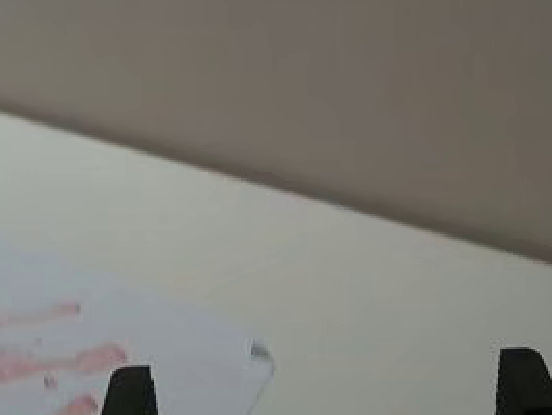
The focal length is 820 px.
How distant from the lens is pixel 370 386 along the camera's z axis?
0.33m

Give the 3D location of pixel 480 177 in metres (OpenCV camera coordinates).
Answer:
(0.098, -0.015, 0.388)

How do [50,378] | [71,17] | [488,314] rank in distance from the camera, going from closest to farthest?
[50,378]
[488,314]
[71,17]

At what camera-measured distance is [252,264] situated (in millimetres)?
382

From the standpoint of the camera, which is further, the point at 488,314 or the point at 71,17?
the point at 71,17

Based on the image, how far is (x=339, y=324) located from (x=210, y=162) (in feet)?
0.43

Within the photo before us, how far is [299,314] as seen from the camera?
36.1 centimetres

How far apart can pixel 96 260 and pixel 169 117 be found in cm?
9.8

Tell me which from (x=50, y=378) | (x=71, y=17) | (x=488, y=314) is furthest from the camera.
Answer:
(x=71, y=17)

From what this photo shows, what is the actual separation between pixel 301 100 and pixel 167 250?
0.322 ft

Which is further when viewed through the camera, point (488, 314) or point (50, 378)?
point (488, 314)

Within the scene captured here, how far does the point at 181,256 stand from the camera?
1.263 ft

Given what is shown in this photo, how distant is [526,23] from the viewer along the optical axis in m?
0.34

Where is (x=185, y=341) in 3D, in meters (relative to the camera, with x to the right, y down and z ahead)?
(-0.037, 0.056, 0.346)

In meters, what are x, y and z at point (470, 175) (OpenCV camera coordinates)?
(0.094, -0.016, 0.391)

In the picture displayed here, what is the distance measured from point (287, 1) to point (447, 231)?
140mm

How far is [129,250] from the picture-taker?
1.264ft

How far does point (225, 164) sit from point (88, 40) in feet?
0.32

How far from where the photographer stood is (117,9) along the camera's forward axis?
1.356 ft

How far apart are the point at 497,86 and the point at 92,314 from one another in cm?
20.3

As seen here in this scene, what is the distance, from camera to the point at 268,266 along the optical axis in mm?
382

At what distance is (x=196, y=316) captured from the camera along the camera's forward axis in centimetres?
35.8
